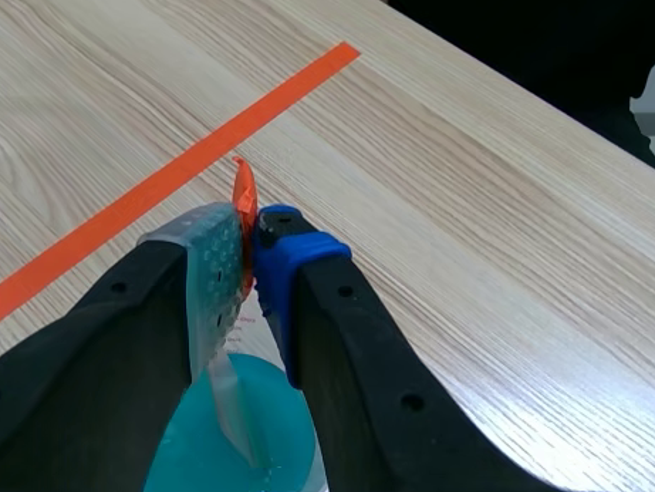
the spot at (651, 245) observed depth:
37.2 centimeters
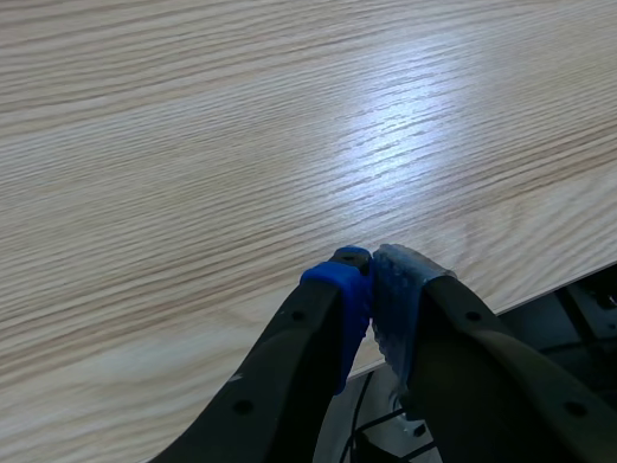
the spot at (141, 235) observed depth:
15.9 centimeters
